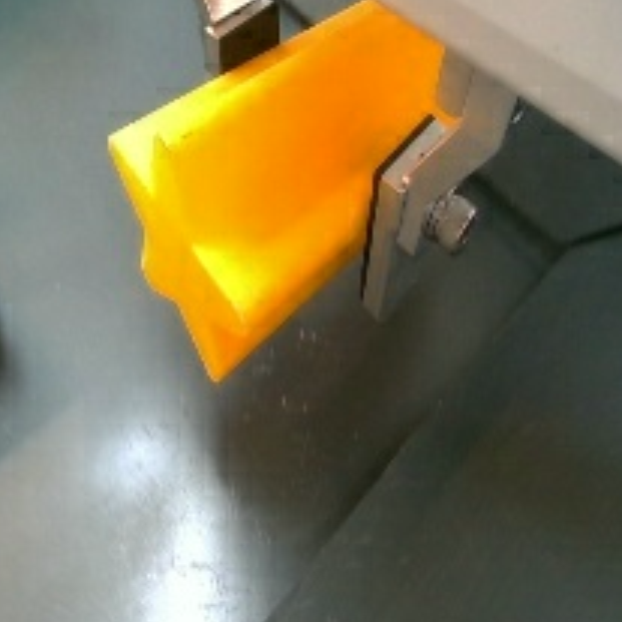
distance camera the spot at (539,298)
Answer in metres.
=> roughly 0.196 m
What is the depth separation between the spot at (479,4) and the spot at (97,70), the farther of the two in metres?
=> roughly 0.191 m
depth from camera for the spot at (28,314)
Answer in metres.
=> roughly 0.186 m
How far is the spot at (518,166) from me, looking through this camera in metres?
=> roughly 0.222 m
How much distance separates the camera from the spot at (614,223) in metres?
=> roughly 0.204 m
